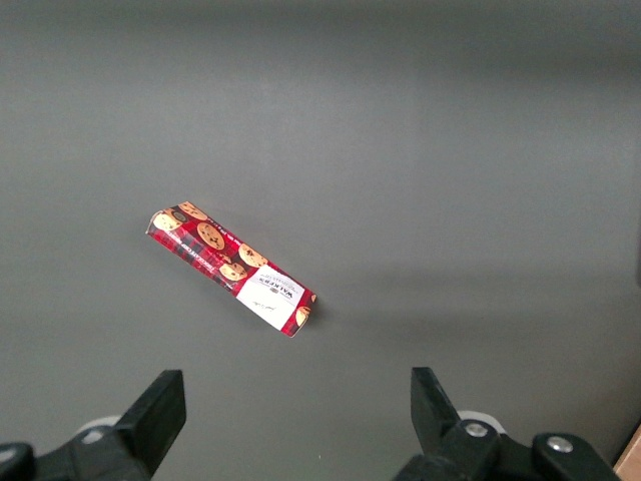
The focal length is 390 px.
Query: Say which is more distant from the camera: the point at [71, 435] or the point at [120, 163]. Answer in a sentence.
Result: From the camera's viewpoint, the farther of the point at [71, 435] and the point at [120, 163] is the point at [71, 435].
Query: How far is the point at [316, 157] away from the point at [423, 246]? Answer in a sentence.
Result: The distance of the point at [316, 157] from the point at [423, 246] is about 19.2 centimetres.
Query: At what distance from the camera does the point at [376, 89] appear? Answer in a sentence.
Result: The point at [376, 89] appears at a camera distance of 51.1 centimetres.
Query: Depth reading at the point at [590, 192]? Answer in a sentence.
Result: The point at [590, 192] appears at a camera distance of 53.7 centimetres.
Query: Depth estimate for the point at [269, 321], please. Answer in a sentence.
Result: The distance between the camera and the point at [269, 321] comes out to 50.6 centimetres.
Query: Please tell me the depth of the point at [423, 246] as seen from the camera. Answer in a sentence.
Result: The point at [423, 246] appears at a camera distance of 54.8 centimetres.
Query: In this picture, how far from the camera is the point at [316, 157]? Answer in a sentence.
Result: The point at [316, 157] has a depth from the camera of 52.7 centimetres.
